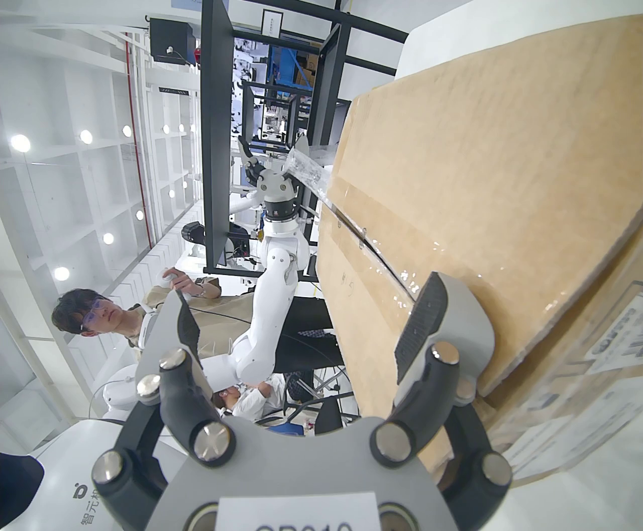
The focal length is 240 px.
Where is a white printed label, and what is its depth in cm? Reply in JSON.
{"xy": [335, 511], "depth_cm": 4.7}
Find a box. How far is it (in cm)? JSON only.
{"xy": [494, 168], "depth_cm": 8.8}
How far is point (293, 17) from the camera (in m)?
2.942
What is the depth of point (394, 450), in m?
0.054
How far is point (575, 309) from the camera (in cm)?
6.4
